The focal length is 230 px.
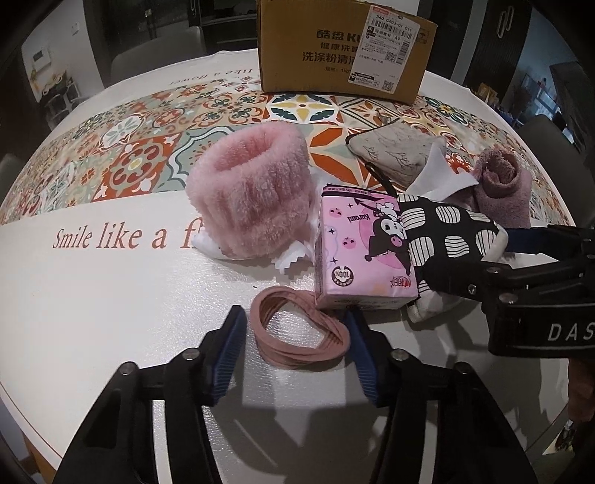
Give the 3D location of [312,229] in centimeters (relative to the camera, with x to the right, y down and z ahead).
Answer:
(1.0, -1.3, 12.9)

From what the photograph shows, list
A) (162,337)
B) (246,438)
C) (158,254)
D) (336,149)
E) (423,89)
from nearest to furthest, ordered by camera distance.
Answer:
(246,438), (162,337), (158,254), (336,149), (423,89)

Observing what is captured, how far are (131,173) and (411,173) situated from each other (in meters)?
0.263

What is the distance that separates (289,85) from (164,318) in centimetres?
29.5

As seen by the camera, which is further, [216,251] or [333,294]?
[216,251]

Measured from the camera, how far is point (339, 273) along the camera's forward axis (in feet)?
0.346

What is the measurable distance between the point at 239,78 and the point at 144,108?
0.559ft

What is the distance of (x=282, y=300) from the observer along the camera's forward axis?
0.401ft

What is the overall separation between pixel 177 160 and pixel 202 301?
14.5 centimetres

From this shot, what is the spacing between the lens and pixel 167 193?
0.166 m

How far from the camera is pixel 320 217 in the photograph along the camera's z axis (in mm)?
125

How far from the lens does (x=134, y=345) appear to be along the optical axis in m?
0.110

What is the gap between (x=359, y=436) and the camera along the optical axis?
9.1 cm

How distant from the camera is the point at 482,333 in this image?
11.7 cm

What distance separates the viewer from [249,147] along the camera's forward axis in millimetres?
122

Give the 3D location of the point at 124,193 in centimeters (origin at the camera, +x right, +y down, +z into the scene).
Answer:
(-16.2, -5.7, 16.8)

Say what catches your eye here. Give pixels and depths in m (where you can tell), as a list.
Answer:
- round table (112,298): 0.122 m
- cardboard box (346,48)
- white serrated cloth (290,257): 0.125 m
- patterned tile mat (149,130): 0.221 m
- fluffy pink cuff (249,197): 0.098 m
- pink Kuromi tissue pack (364,253): 0.111 m
